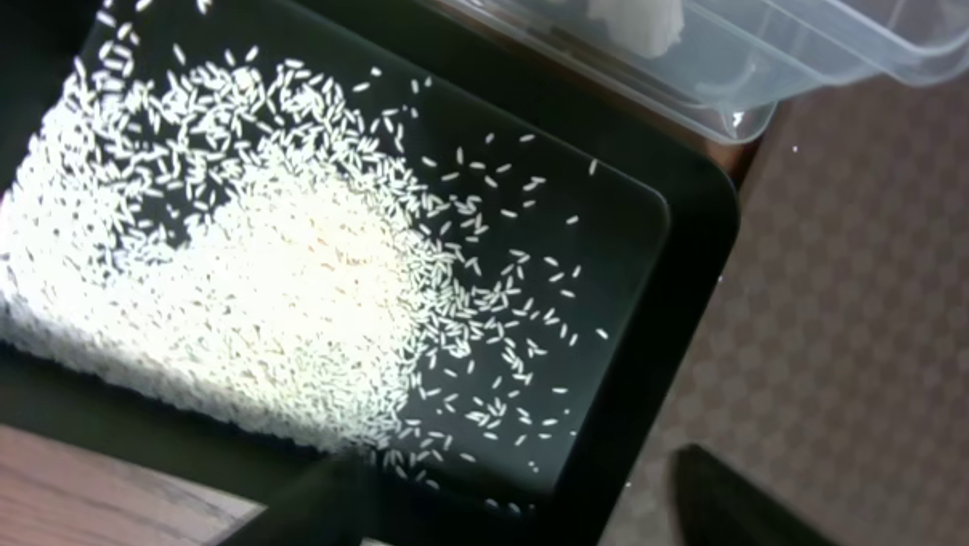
The gripper's remaining advance to be level with the large brown serving tray @ (899, 288) is 174 mm.
The end effector reaches the black tray @ (690, 207) with its fingertips after moving 78 mm to the right, 2 mm up and 154 mm forward.
Relative to the jaws, the side-to-side position of the large brown serving tray @ (899, 288) is 202 mm to the right.
